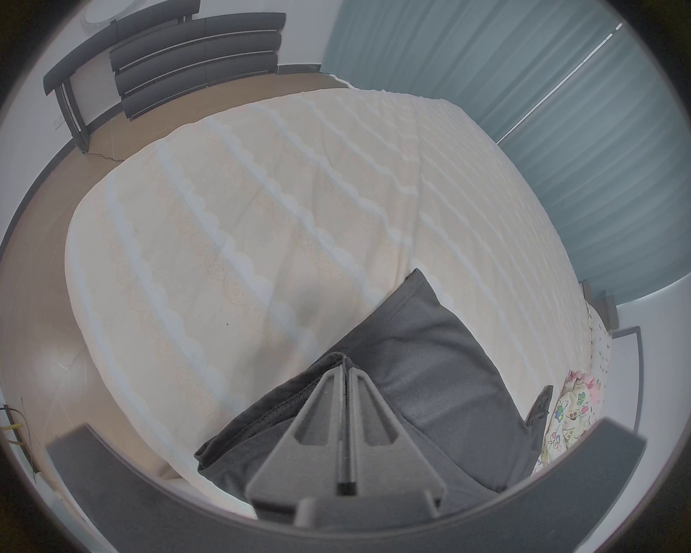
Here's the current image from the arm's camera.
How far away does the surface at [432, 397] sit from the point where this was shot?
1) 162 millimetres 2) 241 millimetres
1
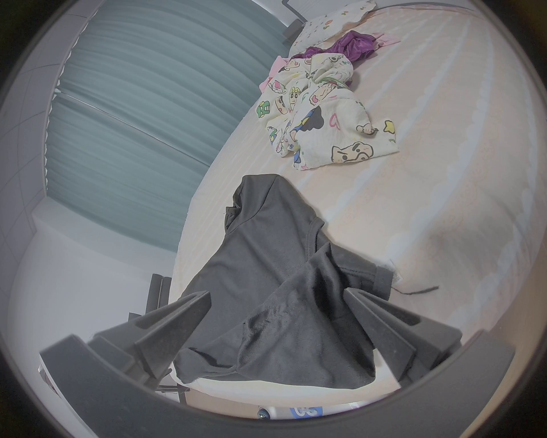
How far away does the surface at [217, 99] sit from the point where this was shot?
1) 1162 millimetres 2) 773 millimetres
1
